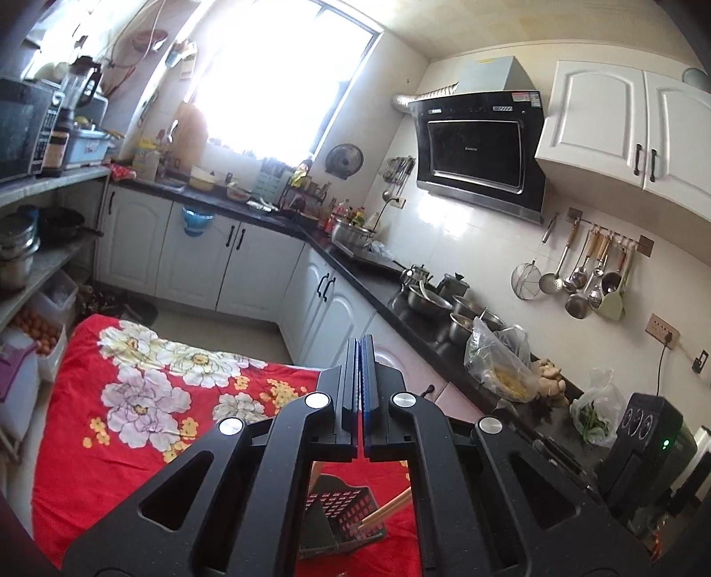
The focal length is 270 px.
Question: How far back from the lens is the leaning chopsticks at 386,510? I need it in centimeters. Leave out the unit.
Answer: 23.1

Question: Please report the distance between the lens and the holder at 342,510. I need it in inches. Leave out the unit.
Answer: 10.8

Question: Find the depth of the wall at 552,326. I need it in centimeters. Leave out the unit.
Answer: 89.6

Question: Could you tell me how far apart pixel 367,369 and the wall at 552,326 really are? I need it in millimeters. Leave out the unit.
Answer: 1138

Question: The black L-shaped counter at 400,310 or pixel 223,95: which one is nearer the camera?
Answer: black L-shaped counter at 400,310

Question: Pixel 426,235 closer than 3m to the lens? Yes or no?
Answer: Yes

